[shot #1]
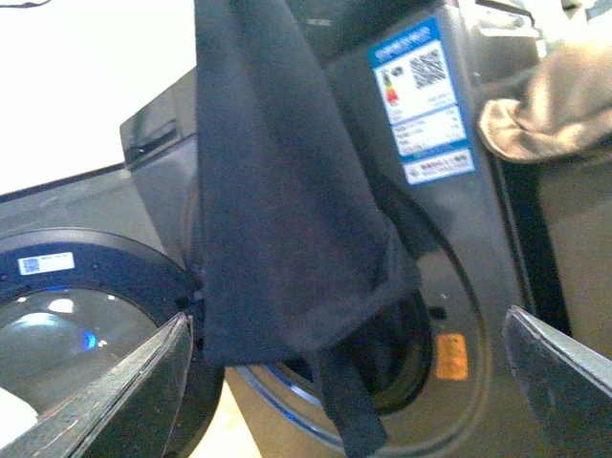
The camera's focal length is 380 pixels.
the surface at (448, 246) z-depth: 14.2 inches
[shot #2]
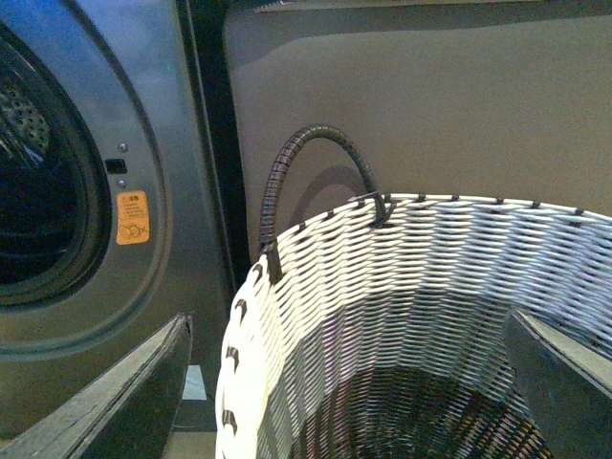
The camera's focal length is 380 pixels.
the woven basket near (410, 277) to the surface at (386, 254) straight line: 1.8 inches
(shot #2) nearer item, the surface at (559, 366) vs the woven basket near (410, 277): the surface at (559, 366)
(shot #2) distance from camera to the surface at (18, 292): 18.2 inches
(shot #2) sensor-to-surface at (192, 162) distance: 14.1 inches
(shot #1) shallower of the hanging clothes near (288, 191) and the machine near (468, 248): the hanging clothes
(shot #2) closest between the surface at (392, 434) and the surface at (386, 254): the surface at (386, 254)
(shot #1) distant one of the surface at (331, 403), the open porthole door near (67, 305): the open porthole door near (67, 305)
